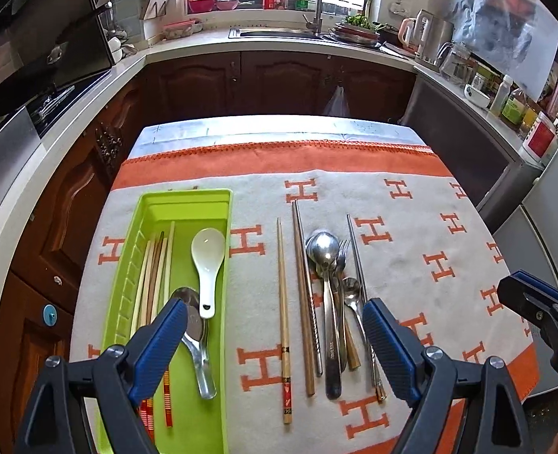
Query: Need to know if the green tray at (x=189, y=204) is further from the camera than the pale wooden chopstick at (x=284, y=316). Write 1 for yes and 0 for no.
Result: 1
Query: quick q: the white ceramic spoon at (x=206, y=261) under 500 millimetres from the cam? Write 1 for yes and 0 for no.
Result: 1
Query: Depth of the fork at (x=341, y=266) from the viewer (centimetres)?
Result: The depth is 26.4 centimetres.
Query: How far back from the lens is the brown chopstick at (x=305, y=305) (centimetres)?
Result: I'd say 24.8 centimetres.
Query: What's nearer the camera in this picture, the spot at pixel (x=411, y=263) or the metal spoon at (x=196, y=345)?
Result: The metal spoon at (x=196, y=345), it seems.
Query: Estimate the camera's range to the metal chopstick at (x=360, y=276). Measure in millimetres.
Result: I'd say 271 millimetres.
